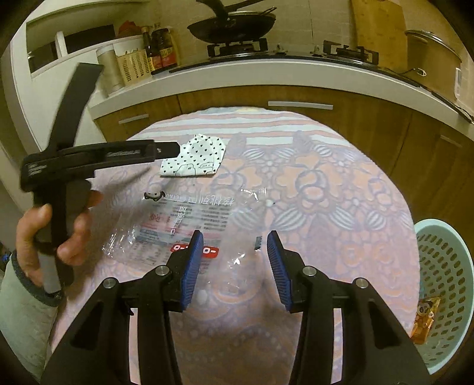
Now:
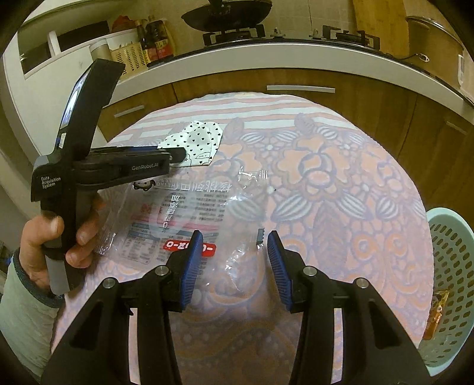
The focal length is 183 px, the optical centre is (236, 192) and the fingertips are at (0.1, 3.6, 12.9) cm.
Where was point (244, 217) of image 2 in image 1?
[246, 226]
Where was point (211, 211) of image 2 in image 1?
[215, 221]
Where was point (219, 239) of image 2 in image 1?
[222, 245]
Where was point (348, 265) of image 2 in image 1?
[337, 271]
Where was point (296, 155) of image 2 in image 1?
[294, 171]
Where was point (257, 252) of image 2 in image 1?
[256, 256]
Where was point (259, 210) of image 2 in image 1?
[259, 221]
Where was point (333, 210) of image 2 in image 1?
[325, 222]
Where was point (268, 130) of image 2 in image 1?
[269, 147]
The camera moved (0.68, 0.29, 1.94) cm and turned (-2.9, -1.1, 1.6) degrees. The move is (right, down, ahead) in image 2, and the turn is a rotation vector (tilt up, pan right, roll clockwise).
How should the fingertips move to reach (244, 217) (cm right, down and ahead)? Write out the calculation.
Match in image 1: (246, 226)
Lens distortion: small
With the camera's turn undone = (246, 226) rotated by (2.9, 1.1, -1.6) degrees = (250, 216)
Disparity in x = 250 - 244 = 6 px, too small to triangulate
Depth ~ 15.9 cm
Right of the camera = (x - centre x) * depth / focal length = (244 - 236) * 15.9 / 183 = 0.7 cm
Down from the camera = (y - centre y) * depth / focal length = (217 - 192) * 15.9 / 183 = 2.2 cm
From the fingertips = (right, down, depth) - fingertips = (0.7, 2.2, 15.9) - (0.1, 3.6, 12.9) = (0.6, -1.4, 3.0) cm
Would the fingertips close on that exact spot? no
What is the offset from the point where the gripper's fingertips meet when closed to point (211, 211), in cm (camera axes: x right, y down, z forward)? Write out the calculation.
Match in image 1: (215, 221)
Lens distortion: small
With the camera's turn undone = (215, 221) rotated by (2.9, 1.1, -1.6) degrees = (219, 212)
Disparity in x = 219 - 211 = 8 px, too small to triangulate
Depth ~ 16.9 cm
Right of the camera = (x - centre x) * depth / focal length = (211 - 236) * 16.9 / 183 = -2.3 cm
Down from the camera = (y - centre y) * depth / focal length = (211 - 192) * 16.9 / 183 = 1.8 cm
From the fingertips = (right, down, depth) - fingertips = (-2.3, 1.8, 16.9) - (0.1, 3.6, 12.9) = (-2.4, -1.8, 4.0) cm
Would the fingertips close on that exact spot? no
